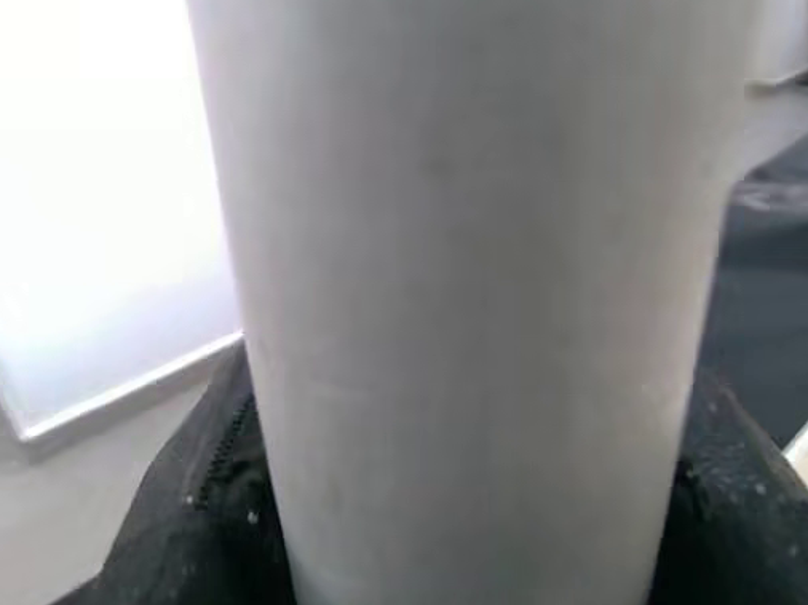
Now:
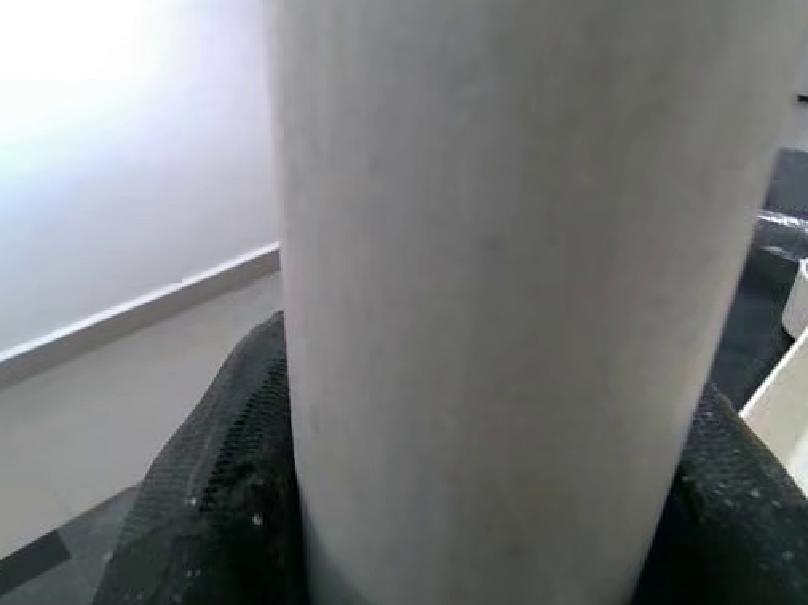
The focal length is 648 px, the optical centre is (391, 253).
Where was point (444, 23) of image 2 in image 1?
out of view
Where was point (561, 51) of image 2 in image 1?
out of view
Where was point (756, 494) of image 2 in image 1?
on the gripper
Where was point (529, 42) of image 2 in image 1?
out of view
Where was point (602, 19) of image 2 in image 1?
out of view
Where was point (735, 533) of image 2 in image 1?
on the gripper
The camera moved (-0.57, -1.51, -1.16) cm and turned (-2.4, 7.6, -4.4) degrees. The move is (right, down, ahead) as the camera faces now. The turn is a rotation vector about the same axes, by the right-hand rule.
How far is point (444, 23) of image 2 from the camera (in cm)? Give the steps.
Same point in image 1: out of view, so can't triangulate
Estimated depth ~ 4.8 cm
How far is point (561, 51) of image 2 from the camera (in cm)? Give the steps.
Same point in image 1: out of view, so can't triangulate
Estimated depth ~ 4.7 cm
